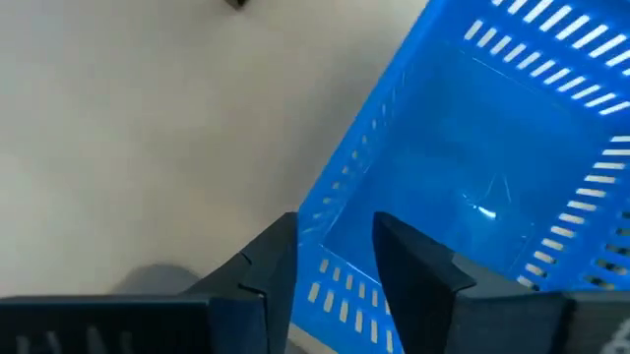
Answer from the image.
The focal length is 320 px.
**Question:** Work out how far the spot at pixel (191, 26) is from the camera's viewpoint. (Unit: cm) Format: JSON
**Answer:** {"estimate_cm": 14.4}

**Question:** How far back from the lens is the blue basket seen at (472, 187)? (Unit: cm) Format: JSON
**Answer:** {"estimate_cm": 16.8}

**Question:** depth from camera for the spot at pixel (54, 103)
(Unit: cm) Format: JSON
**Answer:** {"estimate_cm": 14.0}

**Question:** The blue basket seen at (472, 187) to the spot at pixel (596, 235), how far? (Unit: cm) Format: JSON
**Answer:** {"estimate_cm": 5.9}

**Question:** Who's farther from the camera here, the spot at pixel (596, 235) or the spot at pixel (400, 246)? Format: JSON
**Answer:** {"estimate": "spot at pixel (596, 235)"}

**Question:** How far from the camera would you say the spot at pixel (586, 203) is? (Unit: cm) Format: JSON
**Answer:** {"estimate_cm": 16.4}

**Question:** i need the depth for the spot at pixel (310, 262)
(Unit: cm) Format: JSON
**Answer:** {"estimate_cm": 15.0}

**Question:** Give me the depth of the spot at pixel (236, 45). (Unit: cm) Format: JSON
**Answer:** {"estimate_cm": 14.8}

